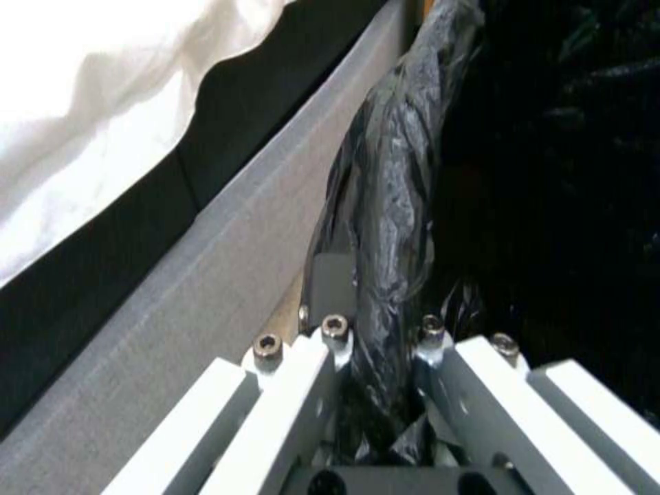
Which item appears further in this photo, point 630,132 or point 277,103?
point 277,103

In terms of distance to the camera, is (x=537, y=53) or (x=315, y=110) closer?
(x=537, y=53)

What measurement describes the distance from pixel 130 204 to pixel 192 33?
5.82 inches

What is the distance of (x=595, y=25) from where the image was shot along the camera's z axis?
0.501 ft

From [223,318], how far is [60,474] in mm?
196

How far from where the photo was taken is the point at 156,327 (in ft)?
1.189

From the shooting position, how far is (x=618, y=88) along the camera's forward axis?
159 millimetres

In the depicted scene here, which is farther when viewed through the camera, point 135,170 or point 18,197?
point 135,170

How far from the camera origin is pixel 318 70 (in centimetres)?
59.7

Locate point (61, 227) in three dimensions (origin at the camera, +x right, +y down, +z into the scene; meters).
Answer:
(-0.187, -0.011, 0.232)

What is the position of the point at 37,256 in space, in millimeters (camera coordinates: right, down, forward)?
(-199, 4, 227)

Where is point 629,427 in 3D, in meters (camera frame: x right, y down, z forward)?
(0.058, 0.026, 0.064)

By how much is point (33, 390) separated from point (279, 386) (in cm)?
33.0

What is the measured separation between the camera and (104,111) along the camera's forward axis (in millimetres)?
225

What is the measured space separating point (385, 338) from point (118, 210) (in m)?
0.319

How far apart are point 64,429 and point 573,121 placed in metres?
0.430

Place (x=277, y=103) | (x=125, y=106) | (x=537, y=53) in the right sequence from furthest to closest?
(x=277, y=103) > (x=125, y=106) > (x=537, y=53)

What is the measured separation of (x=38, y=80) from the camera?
0.609ft

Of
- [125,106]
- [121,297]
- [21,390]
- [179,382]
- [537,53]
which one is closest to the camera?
[537,53]

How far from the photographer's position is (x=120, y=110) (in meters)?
0.235

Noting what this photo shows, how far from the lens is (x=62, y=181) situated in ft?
0.730

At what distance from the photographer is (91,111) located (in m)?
0.217

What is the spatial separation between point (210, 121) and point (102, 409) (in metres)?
0.259
